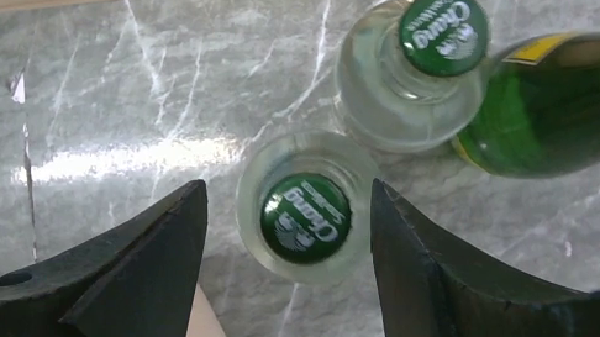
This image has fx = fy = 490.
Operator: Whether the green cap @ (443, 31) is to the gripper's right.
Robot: Yes
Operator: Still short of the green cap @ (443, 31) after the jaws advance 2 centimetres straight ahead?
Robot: Yes
